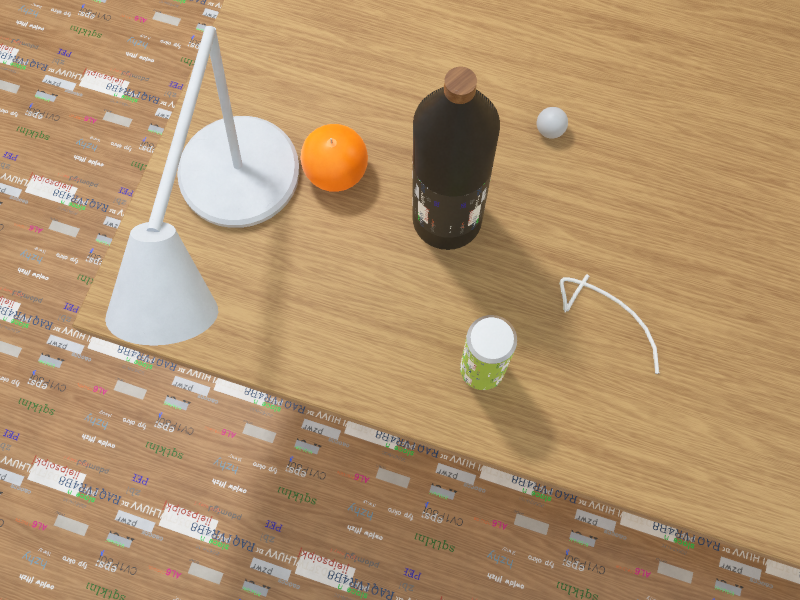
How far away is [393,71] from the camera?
3.849ft

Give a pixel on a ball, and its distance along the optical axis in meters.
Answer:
[552,122], 1.104 meters

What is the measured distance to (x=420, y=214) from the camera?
1.03 meters

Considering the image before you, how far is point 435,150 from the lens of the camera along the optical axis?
2.846ft

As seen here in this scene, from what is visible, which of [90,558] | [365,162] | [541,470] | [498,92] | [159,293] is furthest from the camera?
[90,558]

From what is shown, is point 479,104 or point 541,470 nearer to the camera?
point 479,104

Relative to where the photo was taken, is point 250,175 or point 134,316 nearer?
point 134,316

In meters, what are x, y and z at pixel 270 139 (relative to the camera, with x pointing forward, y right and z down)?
(1.123, -0.166, -0.205)

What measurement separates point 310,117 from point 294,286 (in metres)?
0.24

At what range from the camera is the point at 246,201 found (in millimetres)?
1096

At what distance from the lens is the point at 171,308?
0.81 meters

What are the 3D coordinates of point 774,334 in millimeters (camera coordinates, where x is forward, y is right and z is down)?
(1052, 449, 41)

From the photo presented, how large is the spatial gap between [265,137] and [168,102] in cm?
88.8

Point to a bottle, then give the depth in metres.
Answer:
[453, 160], 0.869 metres

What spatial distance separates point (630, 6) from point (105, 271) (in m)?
0.78

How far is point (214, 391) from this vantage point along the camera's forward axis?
1.71m

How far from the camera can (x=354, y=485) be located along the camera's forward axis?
1.65m

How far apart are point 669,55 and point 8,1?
1545 mm

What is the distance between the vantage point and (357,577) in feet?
5.24
